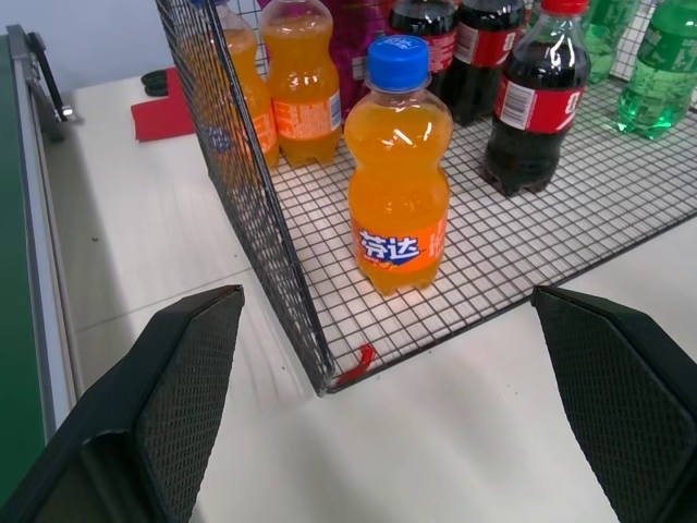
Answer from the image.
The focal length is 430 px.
<question>Using depth, how far is the bottle at column 398, row 184 from point column 427, row 306 in millimetres?</question>
<answer>Around 102 mm</answer>
<question>Need depth of point column 321, row 129 from the camera. Answer in millimetres.</question>
<answer>Around 383 mm</answer>
<question>Who is nearer to the camera, the bottle at column 398, row 184 or point column 644, row 238?</question>
<answer>The bottle at column 398, row 184</answer>
<question>What's the depth of point column 256, row 305 in this frame in millimetres?</question>
<answer>Around 311 mm</answer>
<question>Camera distance of point column 44, row 308 in millimetres?</question>
<answer>Around 248 mm</answer>
